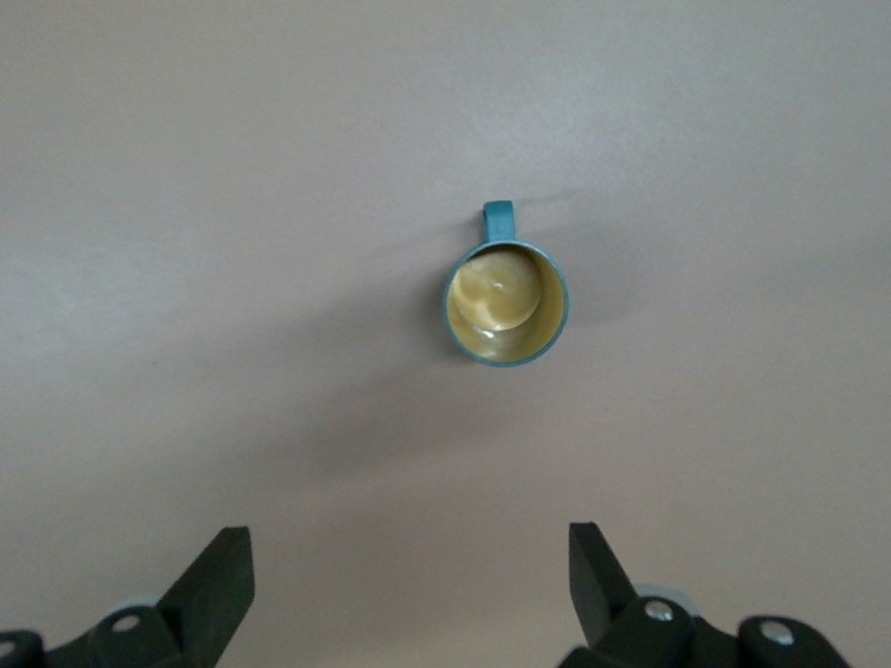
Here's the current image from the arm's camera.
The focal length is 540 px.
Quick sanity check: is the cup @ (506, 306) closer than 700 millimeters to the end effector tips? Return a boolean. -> true
